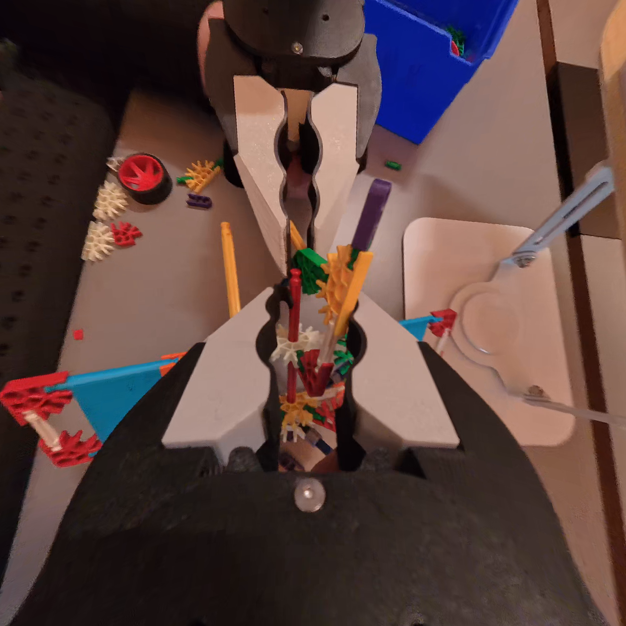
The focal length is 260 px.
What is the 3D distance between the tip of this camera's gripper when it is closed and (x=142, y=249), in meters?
0.199

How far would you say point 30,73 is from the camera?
0.819 ft

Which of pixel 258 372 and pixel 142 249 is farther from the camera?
pixel 142 249

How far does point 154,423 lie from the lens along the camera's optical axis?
66mm

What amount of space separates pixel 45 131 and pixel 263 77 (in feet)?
0.809

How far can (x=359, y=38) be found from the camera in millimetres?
137

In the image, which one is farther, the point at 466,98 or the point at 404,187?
the point at 466,98

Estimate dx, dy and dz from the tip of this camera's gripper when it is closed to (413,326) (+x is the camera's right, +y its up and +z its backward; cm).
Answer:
(6.6, -2.4, -2.1)

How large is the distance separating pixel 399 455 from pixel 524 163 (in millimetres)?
407

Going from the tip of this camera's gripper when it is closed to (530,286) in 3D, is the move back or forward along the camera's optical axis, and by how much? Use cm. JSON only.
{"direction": "forward", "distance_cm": 12.8}

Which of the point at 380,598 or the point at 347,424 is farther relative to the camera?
the point at 347,424

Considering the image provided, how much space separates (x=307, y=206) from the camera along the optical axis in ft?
0.884

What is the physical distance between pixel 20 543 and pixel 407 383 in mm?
318

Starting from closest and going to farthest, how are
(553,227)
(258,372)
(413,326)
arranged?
(258,372) → (413,326) → (553,227)

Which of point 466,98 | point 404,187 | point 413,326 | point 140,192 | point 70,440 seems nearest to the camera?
point 70,440

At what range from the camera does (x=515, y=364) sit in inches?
10.23

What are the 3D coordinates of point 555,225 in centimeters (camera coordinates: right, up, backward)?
(20.1, 7.3, -21.8)

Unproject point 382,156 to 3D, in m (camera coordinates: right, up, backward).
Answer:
(0.080, 0.178, -0.300)

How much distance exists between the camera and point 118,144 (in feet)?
0.885

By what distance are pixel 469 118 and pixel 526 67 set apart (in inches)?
5.05

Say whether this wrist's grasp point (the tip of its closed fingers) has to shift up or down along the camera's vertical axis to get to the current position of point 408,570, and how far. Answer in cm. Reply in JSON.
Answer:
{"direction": "down", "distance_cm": 5.5}

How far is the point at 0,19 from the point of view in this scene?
227 mm

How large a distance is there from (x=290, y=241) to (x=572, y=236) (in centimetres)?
35.9

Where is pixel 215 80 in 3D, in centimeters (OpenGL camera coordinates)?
(-4.9, 11.6, -13.1)

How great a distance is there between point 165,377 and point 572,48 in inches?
24.70

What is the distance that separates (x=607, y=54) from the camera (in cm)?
13.7

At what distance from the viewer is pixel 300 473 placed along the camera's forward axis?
0.053 metres
